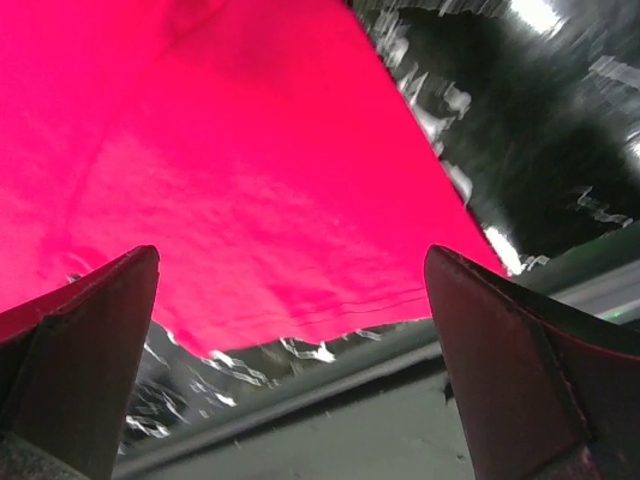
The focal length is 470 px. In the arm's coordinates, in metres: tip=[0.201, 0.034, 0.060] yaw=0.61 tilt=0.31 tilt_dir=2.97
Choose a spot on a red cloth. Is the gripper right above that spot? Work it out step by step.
Red cloth: pixel (135, 75)
Where the gripper would land: (319, 169)
Offset right in the image ≈ -0.072 m
Offset up in the image ≈ 0.035 m
Image right, in the arm's axes = (cos(yaw), sin(yaw)) = (cos(0.61), sin(0.61)) = (0.820, 0.573)
Image up, in the arm's axes = (-sin(yaw), cos(yaw)) = (-0.573, 0.820)
Move = offset right × image right + offset up × image up = -0.072 × (0.820, 0.573) + 0.035 × (-0.573, 0.820) = (-0.079, -0.013) m
New position = tip + move = (0.201, 0.034) + (-0.079, -0.013) = (0.122, 0.021) m
Length of the move = √((-0.079)² + (-0.013)²) = 0.080 m
Lined up (within 0.02 m)? 0.080 ≥ 0.02, so no
